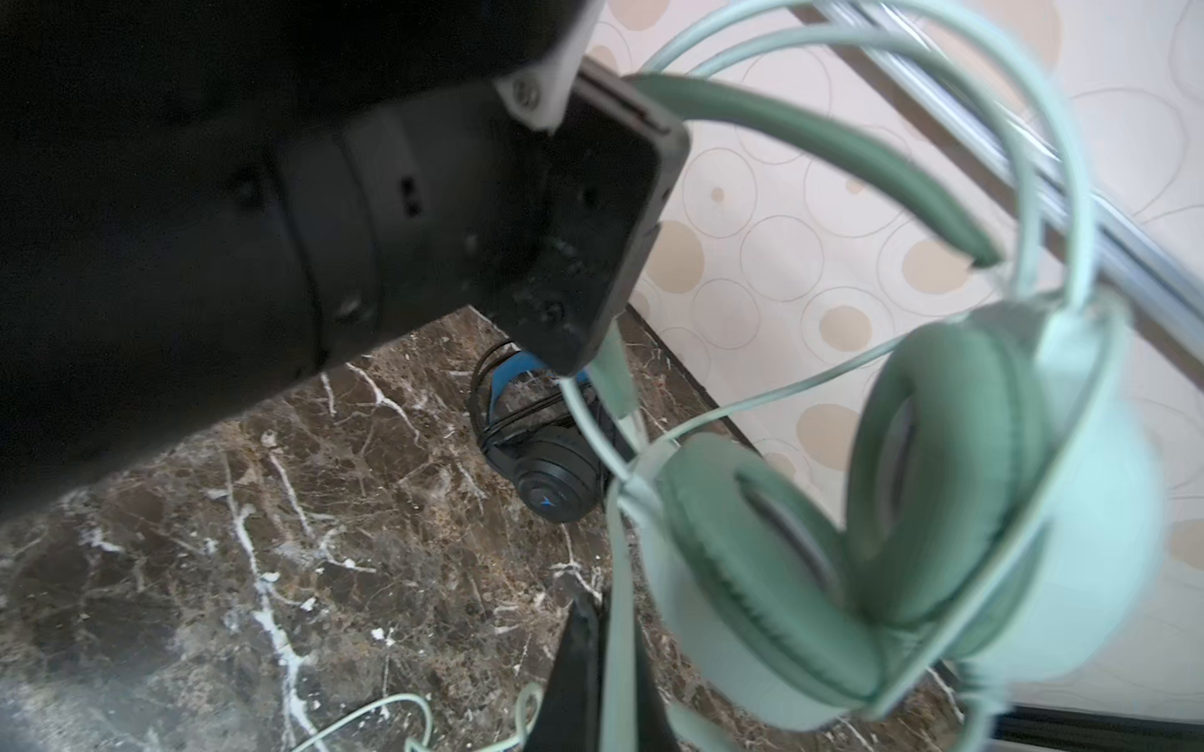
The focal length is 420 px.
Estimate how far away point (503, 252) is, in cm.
9.9
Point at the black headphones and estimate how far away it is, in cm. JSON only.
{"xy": [541, 455], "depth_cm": 41.7}
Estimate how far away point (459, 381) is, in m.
0.51
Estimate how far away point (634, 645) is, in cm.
7.4
